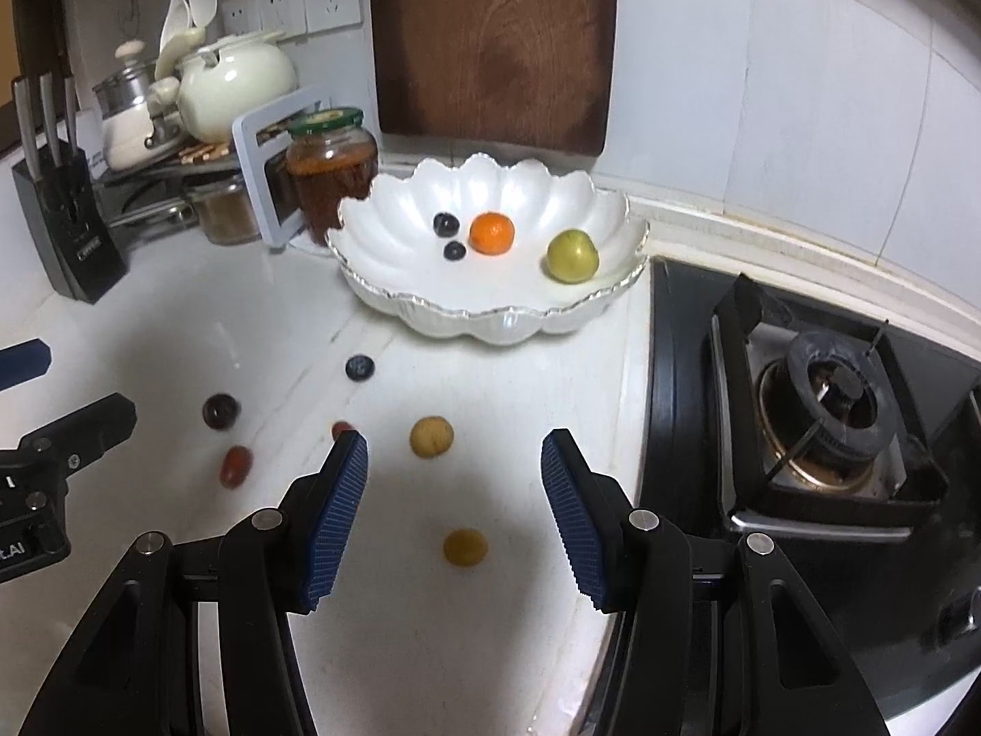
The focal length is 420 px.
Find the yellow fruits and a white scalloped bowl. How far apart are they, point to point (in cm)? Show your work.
Yellow fruits: at (431, 436), depth ≈ 24.7 cm
White scalloped bowl: at (503, 321), depth ≈ 26.1 cm
Offset in the image plane ≈ 8.3 cm
Depth offset = 26.1 − 24.7 = 1.4 cm
Total distance = √(offset in the image plane² + depth offset²) = √(8.3² + 1.4²) = 8.4 cm
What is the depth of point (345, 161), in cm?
38.9
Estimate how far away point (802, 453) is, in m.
0.205
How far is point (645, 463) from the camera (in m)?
0.238
